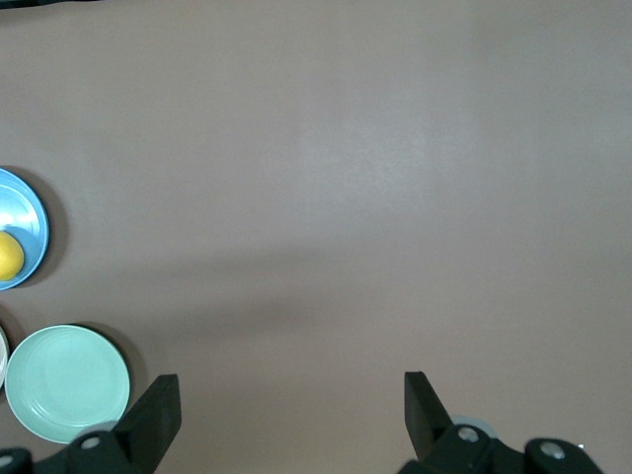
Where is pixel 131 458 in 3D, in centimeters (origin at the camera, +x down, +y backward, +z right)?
(6.5, -11.1, -5.5)

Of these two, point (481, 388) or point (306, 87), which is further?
point (481, 388)

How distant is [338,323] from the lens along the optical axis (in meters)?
0.620

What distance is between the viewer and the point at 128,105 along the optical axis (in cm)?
59.0

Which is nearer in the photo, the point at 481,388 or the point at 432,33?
the point at 432,33

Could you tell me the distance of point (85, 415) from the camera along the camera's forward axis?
0.621 m

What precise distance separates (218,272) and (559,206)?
552 millimetres

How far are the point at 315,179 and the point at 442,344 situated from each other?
338 mm

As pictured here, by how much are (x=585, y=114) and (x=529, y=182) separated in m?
0.133

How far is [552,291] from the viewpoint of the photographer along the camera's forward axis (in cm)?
61.4

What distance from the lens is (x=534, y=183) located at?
0.598 meters

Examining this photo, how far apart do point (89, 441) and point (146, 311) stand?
1.854ft

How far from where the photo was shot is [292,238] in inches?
23.90

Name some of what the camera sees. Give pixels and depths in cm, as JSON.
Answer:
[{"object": "lemon", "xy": [8, 255], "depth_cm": 56.4}, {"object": "blue plate", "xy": [29, 211], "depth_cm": 59.4}]

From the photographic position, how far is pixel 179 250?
24.02 inches

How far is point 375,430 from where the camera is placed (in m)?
0.637

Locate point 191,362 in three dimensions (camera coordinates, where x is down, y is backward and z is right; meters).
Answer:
(0.205, -0.627, -0.210)
